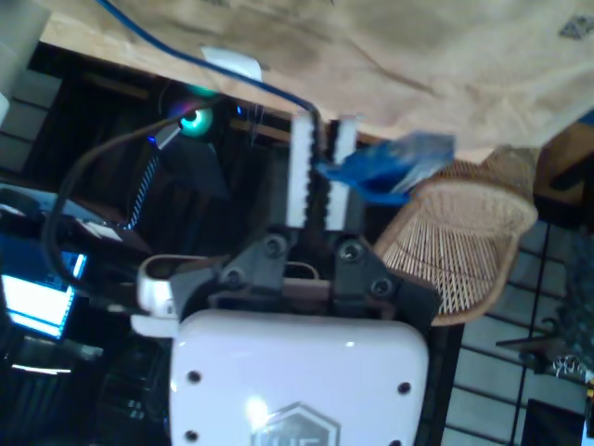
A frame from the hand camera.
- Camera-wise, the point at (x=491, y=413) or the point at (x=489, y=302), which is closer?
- the point at (x=489, y=302)
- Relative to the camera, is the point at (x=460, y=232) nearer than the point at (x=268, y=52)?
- no
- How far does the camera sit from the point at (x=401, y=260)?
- around 6.9 ft
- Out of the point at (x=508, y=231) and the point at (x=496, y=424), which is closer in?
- the point at (x=508, y=231)
